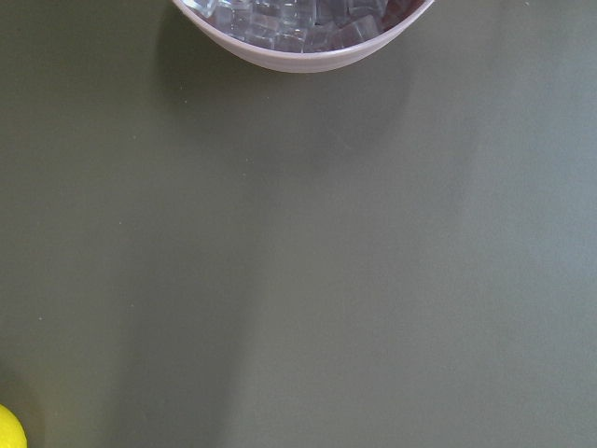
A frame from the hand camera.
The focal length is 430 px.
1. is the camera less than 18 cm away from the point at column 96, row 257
no
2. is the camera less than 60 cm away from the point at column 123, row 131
yes
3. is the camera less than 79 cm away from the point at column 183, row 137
yes
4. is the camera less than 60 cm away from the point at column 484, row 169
yes
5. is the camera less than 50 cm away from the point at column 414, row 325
yes
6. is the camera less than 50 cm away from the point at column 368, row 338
yes
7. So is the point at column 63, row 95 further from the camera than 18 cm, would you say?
yes
